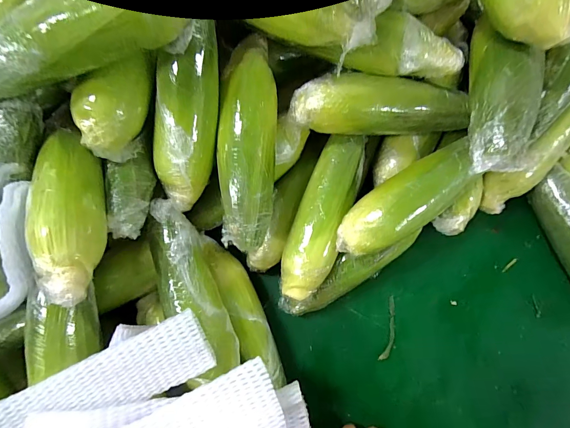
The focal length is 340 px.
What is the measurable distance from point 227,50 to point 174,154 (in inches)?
5.26

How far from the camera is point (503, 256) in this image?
1.521 ft

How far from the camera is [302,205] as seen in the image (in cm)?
39.5

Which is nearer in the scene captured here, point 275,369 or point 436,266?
point 275,369

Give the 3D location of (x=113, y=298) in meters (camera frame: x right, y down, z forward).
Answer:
(-0.188, 0.092, 0.365)

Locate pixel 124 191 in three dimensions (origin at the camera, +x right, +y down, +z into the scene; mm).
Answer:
(-157, -22, 326)

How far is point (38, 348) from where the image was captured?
0.309 metres

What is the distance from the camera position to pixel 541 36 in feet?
1.030

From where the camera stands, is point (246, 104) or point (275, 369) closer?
point (246, 104)

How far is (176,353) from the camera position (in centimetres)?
30.7

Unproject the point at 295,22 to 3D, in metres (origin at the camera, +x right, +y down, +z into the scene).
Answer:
(0.009, -0.165, 0.293)

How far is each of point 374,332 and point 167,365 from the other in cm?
26.0

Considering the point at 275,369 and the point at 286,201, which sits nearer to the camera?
the point at 275,369

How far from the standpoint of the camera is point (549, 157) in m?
0.411

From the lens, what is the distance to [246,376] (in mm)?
310

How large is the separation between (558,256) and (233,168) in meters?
0.442

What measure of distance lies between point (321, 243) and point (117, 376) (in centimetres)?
23.4

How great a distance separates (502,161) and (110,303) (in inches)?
16.79

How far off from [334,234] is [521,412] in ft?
1.067

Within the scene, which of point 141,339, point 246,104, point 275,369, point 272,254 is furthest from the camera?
point 272,254

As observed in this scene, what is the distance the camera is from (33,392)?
0.289 m

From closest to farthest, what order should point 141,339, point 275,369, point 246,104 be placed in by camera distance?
point 141,339 → point 246,104 → point 275,369

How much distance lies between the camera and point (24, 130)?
11.94 inches
